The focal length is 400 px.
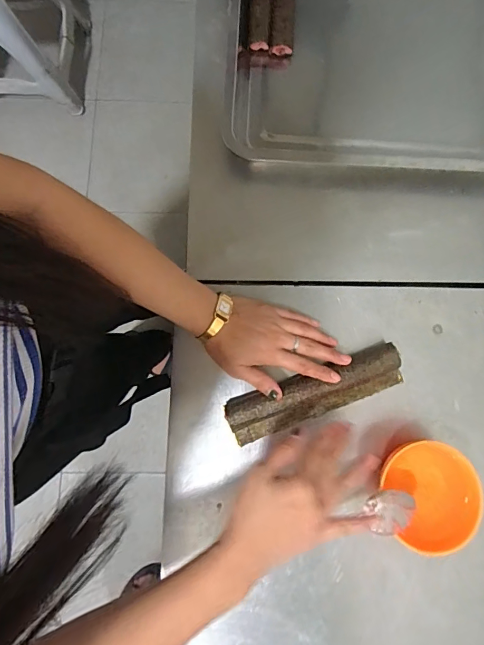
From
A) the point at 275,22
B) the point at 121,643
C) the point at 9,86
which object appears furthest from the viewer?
the point at 9,86

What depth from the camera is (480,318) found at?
0.477 m

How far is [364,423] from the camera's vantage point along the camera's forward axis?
19.07 inches

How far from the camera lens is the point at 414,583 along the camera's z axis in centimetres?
49.6

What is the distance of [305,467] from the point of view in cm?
39.2

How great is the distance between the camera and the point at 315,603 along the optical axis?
495mm

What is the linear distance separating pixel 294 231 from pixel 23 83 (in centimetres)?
112.9

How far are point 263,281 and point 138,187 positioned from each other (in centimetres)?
93.9

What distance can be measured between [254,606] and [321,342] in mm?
285

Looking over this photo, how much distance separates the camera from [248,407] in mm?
460

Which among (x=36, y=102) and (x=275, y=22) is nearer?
(x=275, y=22)

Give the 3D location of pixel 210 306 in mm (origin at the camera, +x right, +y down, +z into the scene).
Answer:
(-31, -24, 428)

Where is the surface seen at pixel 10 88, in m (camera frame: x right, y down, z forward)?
(-0.697, -0.716, 1.108)

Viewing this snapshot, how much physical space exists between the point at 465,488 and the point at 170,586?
0.304 m

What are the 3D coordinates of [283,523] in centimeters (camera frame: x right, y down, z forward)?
(3.8, 16.2, 37.7)

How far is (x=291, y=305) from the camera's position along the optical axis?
47.2 cm

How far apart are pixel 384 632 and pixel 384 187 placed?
0.506 meters

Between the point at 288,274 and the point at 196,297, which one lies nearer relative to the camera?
the point at 196,297

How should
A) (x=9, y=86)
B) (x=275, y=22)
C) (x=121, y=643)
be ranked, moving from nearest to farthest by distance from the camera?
(x=121, y=643)
(x=275, y=22)
(x=9, y=86)

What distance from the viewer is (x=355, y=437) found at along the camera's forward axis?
1.581 ft

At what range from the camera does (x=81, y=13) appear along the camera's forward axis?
45.14 inches

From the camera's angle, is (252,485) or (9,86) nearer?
(252,485)

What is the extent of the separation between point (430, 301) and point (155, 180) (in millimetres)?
1033
